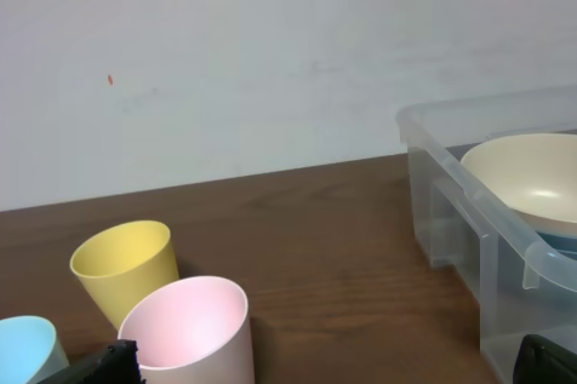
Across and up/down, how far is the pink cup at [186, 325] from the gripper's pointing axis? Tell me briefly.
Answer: It's 9.3 cm left and 11.7 cm down.
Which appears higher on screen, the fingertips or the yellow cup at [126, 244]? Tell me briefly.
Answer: In the frame, the yellow cup at [126, 244] appears higher than the fingertips.
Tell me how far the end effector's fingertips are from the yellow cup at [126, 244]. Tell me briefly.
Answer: Around 29.9 cm to the yellow cup at [126, 244].
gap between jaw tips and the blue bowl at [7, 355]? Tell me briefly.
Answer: That's about 26.1 cm.
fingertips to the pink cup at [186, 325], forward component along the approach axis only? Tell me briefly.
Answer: The pink cup at [186, 325]: 14.4 cm.
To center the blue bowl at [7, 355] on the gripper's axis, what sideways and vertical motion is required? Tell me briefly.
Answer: Shift 20.1 cm left and 11.8 cm down.
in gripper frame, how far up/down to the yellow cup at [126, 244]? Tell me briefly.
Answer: Shift 9.8 cm down.
